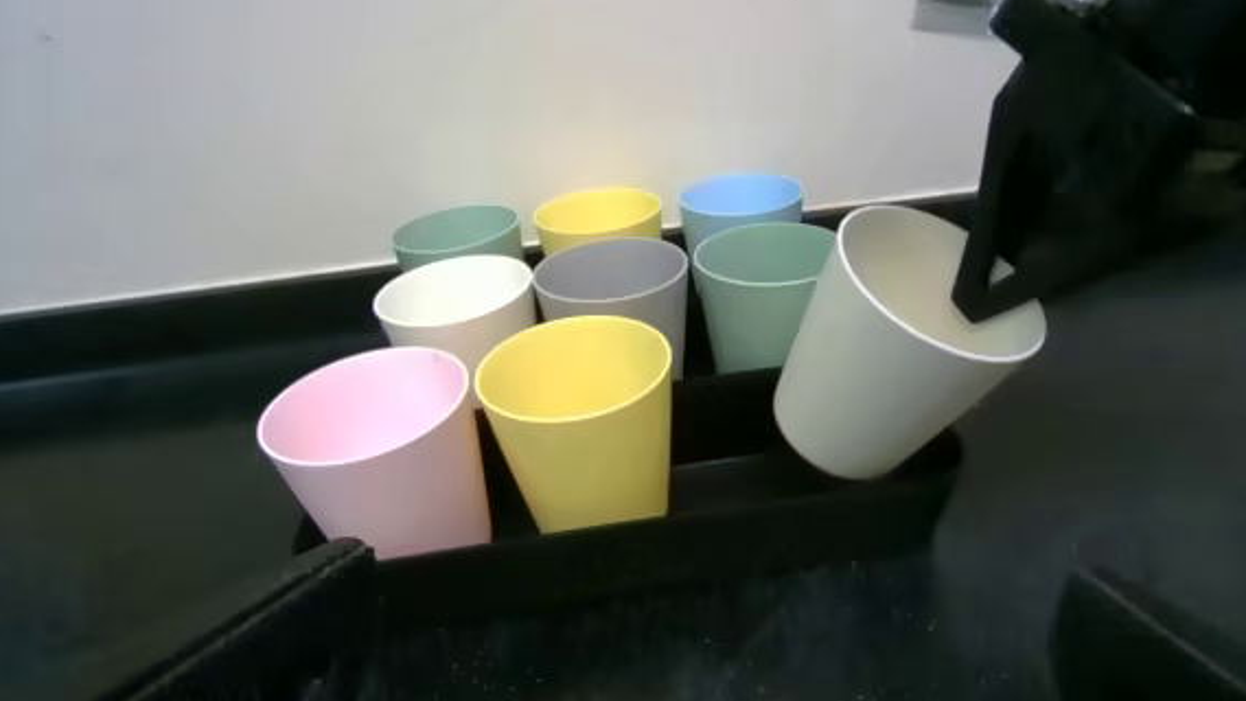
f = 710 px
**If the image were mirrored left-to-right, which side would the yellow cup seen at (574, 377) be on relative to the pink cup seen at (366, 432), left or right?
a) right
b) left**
b

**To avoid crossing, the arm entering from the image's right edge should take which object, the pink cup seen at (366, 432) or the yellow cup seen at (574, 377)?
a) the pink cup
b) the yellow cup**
b

